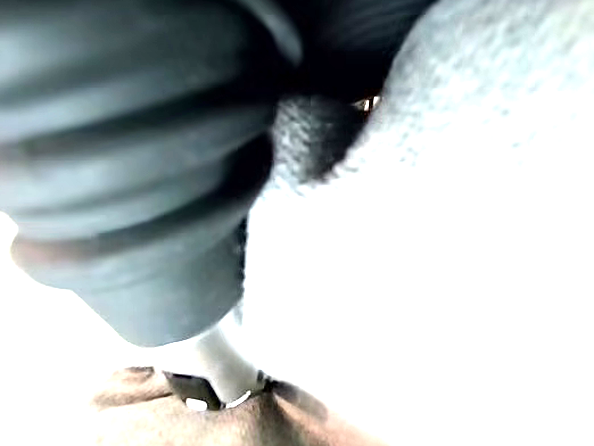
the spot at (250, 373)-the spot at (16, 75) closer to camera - The spot at (16, 75)
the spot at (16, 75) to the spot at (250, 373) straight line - 68 millimeters
